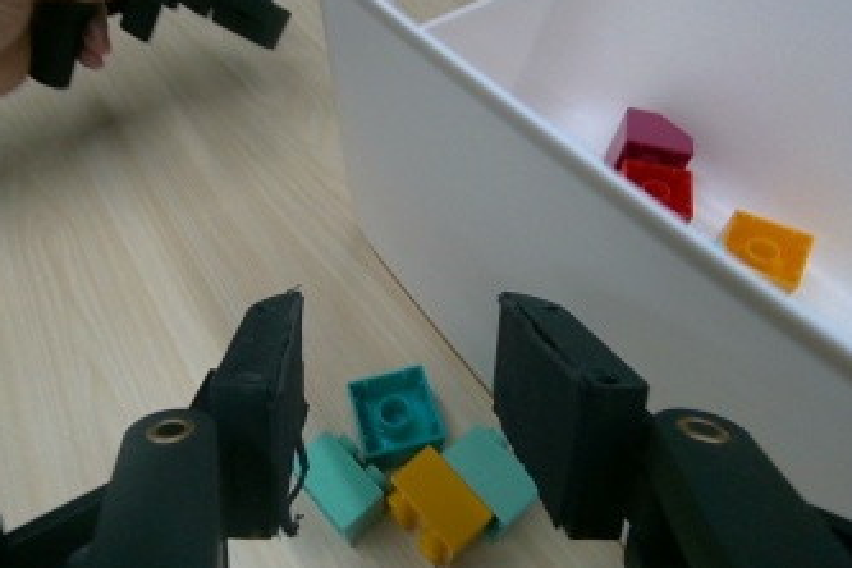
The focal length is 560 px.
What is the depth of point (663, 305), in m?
0.11
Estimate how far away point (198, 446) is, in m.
0.07
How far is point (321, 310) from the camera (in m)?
0.27
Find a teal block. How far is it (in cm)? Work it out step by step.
Location: (479, 456)
Edges: (463, 438), (518, 518)
Span in pixels = √((518 − 463)² + (518 − 438)²) = 97 px
Actual span ≈ 3.1 cm
Depth = focal length × actual span / span in pixels = 560 × 3.1 / 97 = 17.9 cm
